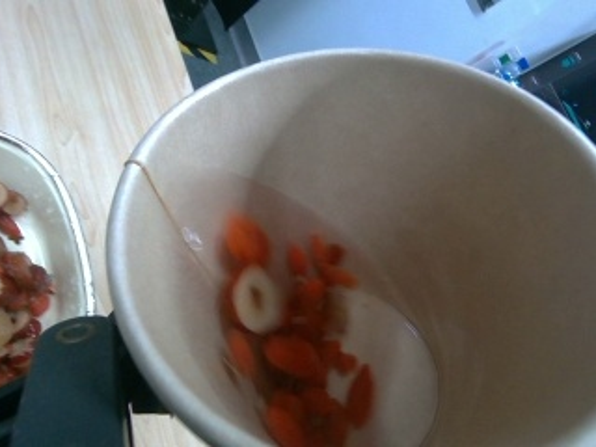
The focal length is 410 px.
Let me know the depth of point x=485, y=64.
Point x=485, y=64 sits about 1.338 m away.
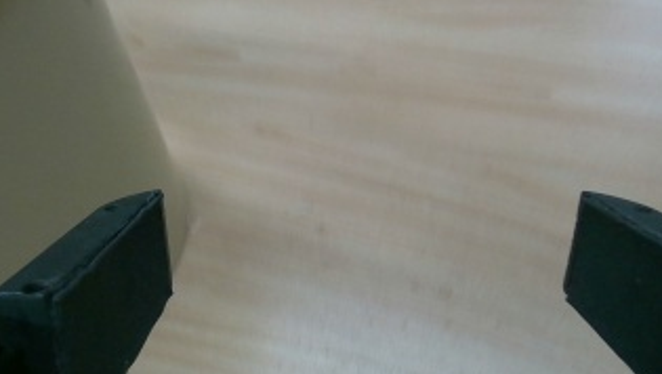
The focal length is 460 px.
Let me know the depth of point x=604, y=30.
Point x=604, y=30 sits about 0.257 m away.
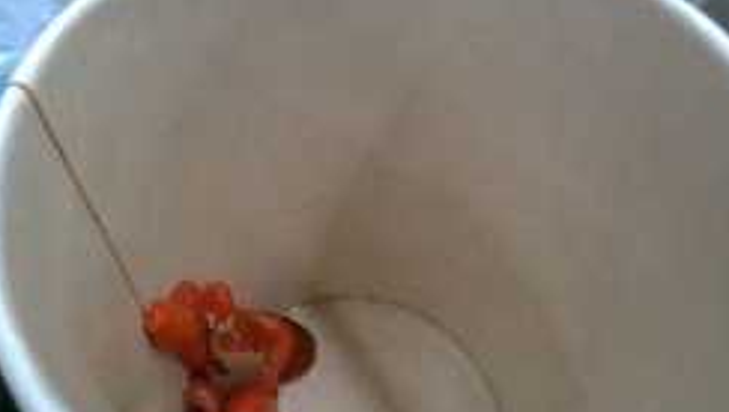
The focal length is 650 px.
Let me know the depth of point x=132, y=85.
Point x=132, y=85 sits about 0.089 m away.
